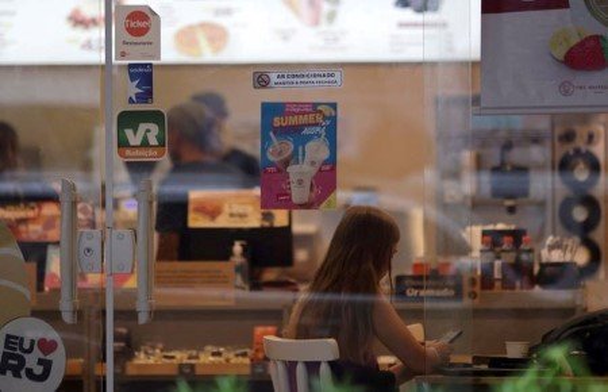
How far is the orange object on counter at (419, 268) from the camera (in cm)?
692.8
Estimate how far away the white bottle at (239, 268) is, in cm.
929.0
